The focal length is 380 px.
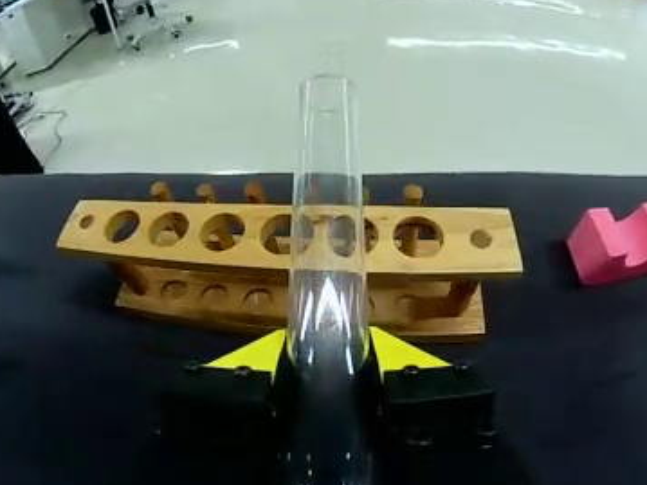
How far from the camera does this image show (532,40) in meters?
2.06

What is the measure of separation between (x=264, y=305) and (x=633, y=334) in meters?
0.25

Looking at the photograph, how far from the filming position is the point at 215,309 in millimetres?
230

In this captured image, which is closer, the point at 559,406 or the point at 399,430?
the point at 399,430

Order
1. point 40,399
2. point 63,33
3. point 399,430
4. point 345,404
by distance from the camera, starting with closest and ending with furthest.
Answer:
1. point 399,430
2. point 345,404
3. point 40,399
4. point 63,33

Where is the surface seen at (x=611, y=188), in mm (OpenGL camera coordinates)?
(259, 40, -269)

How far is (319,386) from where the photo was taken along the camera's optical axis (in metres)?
0.10

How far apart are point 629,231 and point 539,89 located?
6.520 ft

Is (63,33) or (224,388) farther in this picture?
(63,33)

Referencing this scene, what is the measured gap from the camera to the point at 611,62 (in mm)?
1908

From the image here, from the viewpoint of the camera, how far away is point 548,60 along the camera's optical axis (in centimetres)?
191.8

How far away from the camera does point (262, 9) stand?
2.60 metres

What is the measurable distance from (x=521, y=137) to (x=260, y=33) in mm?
1837

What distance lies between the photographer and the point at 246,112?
1.75 meters

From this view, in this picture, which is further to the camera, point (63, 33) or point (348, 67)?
point (63, 33)

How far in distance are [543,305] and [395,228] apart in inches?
5.30

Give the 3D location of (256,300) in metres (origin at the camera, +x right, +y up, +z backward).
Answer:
(-0.041, -0.036, -0.232)

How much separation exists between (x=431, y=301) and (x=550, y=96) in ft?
6.72

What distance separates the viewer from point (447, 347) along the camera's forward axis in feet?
0.70

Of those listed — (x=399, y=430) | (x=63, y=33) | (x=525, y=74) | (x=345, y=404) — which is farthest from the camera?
(x=63, y=33)

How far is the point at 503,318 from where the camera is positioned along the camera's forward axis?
21.9cm

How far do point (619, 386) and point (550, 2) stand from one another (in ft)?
12.20

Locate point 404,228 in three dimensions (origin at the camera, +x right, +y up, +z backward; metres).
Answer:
(0.037, 0.006, -0.171)
